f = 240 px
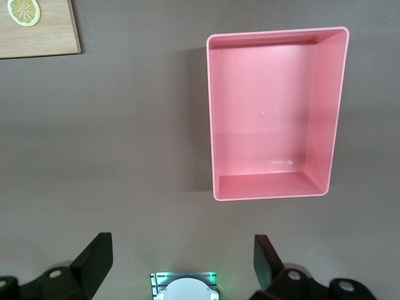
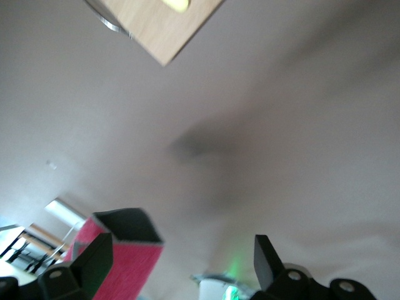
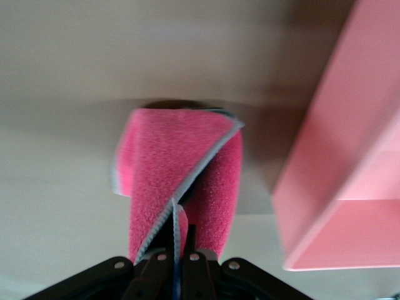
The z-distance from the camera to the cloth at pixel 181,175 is 16.8 centimeters.
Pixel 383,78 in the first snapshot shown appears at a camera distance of 52.0 centimeters.
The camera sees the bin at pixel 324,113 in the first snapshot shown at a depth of 49.4 centimeters.
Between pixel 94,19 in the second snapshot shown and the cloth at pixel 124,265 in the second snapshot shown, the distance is 34.9 centimeters.
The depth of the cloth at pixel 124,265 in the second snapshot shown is 21.9 centimeters.
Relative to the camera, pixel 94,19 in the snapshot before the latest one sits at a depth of 36.3 centimeters.
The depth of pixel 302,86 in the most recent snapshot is 23.9 centimeters.
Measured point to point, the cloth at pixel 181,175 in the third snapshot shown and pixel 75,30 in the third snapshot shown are 14.4 centimeters apart.
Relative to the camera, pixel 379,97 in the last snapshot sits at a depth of 16.2 centimeters.
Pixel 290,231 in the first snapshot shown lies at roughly 65.7 centimeters from the camera.
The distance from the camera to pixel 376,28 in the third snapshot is 16.9 centimeters.
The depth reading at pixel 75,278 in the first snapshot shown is 11.1 centimeters.
